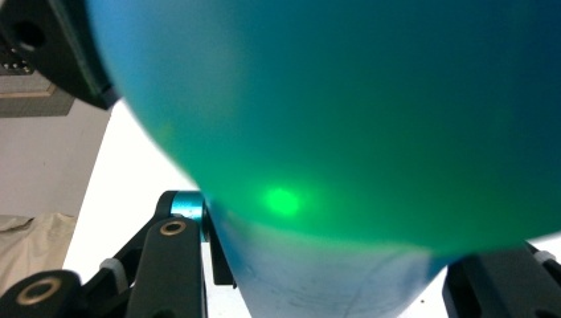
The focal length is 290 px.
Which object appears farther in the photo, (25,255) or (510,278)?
(25,255)

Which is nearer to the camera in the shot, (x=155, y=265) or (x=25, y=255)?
(x=155, y=265)

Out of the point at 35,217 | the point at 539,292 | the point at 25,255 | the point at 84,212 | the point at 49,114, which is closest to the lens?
the point at 539,292

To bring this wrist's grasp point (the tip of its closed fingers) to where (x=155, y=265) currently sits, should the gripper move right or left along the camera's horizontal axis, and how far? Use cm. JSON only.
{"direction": "left", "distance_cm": 3.4}

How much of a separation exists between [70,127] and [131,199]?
1156 mm

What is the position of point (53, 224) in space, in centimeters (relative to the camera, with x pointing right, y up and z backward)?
(-26.6, -7.6, -33.5)

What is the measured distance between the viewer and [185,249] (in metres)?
0.061

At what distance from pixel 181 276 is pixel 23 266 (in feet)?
1.174

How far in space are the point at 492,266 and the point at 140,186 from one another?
24.3cm

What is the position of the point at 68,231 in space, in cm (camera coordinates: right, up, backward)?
(-24.4, -8.3, -32.9)

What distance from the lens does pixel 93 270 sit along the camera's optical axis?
201mm

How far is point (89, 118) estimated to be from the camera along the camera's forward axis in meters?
1.161

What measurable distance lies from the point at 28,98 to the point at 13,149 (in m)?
0.278

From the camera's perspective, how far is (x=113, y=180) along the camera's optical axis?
24.5cm

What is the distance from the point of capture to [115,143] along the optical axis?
0.881ft

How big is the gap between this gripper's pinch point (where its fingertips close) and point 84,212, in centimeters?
20.4

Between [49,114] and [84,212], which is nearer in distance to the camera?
[84,212]

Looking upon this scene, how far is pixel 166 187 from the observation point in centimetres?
24.0

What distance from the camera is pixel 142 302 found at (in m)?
0.049

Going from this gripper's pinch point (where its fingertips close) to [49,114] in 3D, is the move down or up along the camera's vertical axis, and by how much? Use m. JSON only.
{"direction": "up", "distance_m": 0.194}

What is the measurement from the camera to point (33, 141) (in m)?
1.096

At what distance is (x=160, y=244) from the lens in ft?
0.204

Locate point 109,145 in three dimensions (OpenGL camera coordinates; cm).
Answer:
(-15.9, 1.4, -26.8)

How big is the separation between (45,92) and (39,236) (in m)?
1.218

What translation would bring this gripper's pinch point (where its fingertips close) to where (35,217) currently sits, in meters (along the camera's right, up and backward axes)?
(-0.307, -0.063, -0.235)

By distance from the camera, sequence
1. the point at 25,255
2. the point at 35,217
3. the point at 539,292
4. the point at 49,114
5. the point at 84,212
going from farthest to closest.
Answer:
the point at 49,114, the point at 35,217, the point at 25,255, the point at 84,212, the point at 539,292

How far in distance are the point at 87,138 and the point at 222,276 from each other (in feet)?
4.104
